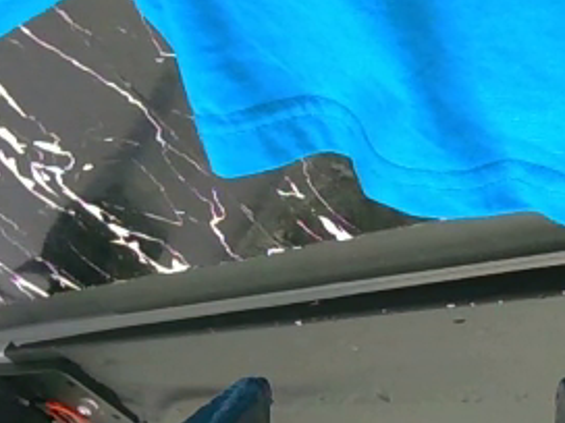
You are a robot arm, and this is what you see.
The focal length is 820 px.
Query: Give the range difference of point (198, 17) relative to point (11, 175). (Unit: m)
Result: Approx. -0.146 m
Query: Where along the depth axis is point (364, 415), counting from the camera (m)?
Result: Approx. 0.416 m
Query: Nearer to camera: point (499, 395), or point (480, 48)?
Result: Point (480, 48)
